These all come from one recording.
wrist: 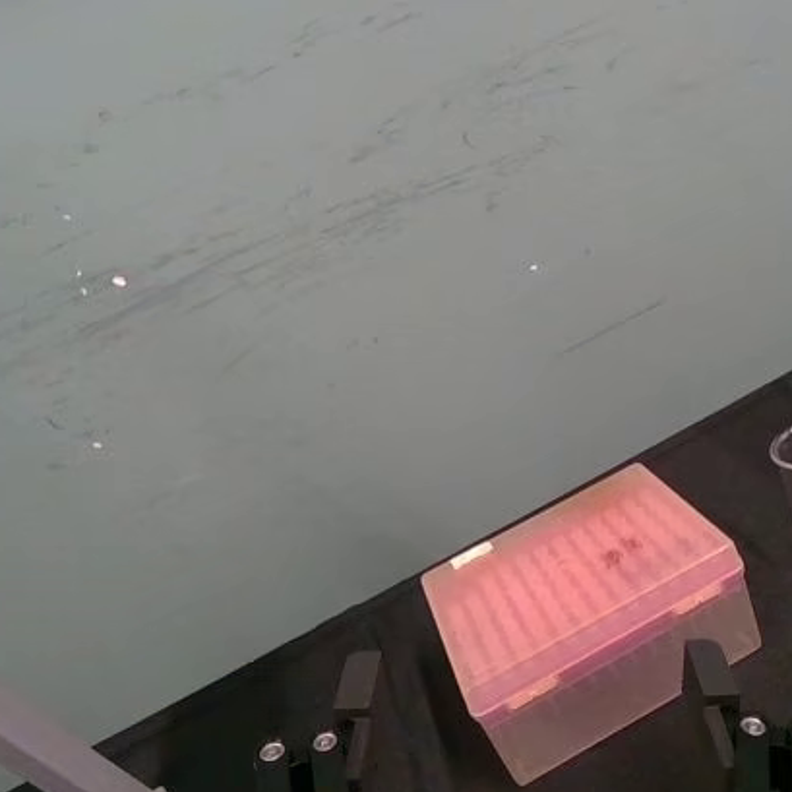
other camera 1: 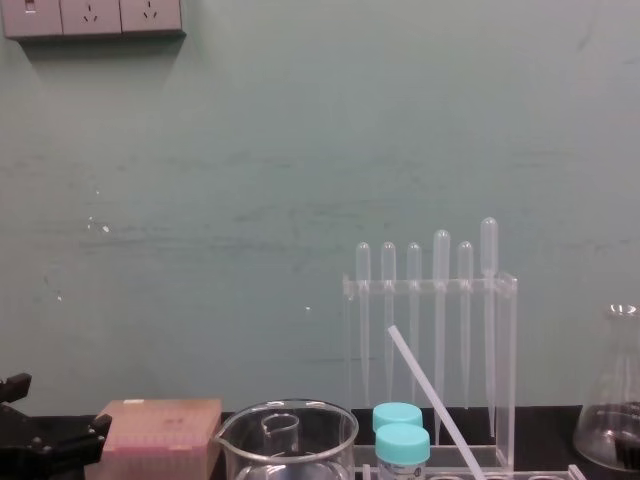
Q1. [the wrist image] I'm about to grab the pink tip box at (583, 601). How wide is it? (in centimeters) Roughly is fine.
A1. About 12cm.

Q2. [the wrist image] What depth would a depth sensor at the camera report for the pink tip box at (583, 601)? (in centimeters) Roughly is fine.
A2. About 30cm.

